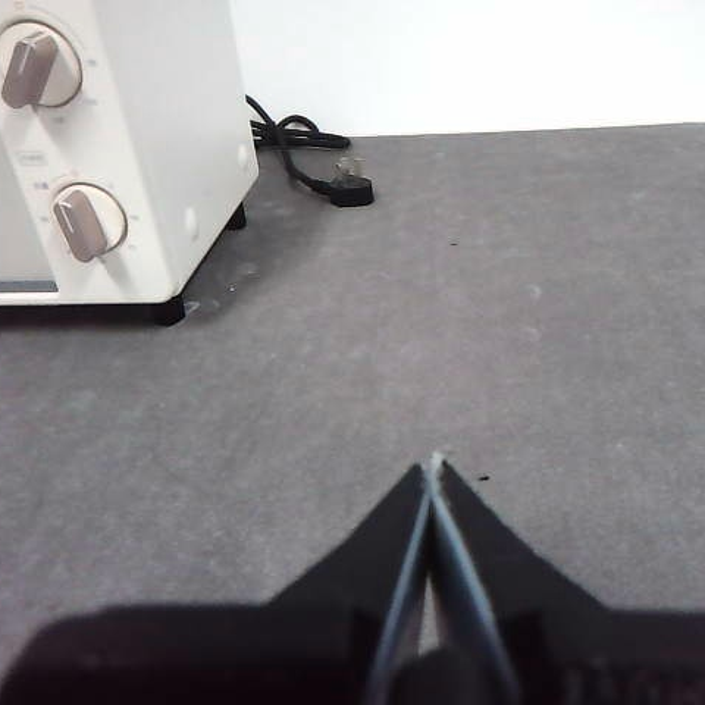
Fingertips: closer than 60 cm to the oven @ (94, 147)? (yes/no)
yes
